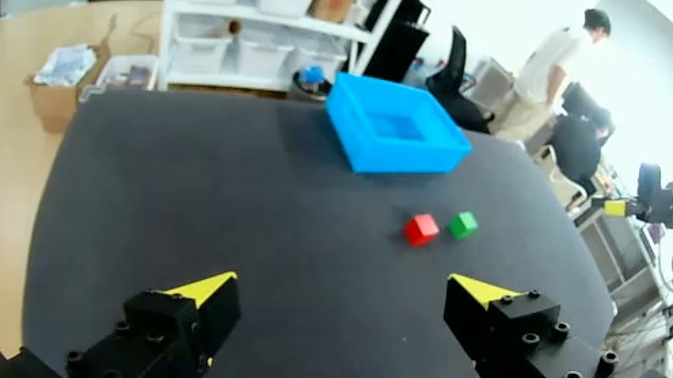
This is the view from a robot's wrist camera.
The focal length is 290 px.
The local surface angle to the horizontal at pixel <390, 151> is 87 degrees.
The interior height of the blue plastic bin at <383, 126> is 6.7 cm.
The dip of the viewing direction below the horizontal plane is 44 degrees.
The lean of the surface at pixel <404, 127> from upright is 86 degrees.
